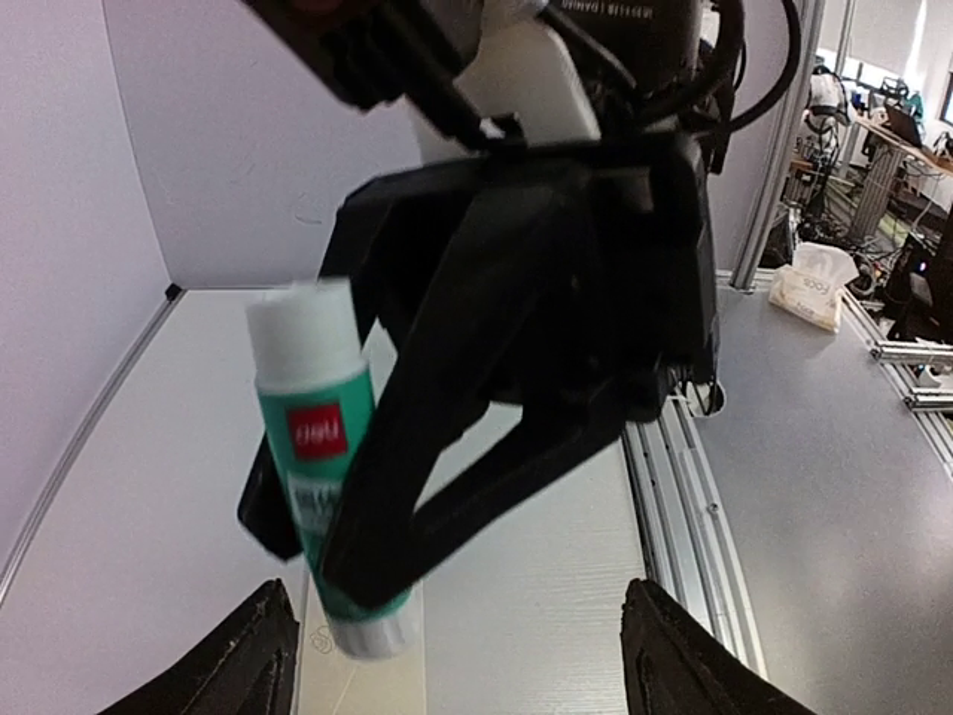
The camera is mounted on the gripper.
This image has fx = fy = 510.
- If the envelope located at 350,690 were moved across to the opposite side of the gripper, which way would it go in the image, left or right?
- Right
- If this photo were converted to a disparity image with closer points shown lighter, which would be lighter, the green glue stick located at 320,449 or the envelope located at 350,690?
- The green glue stick
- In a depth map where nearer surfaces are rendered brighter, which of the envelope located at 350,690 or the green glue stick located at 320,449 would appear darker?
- The envelope
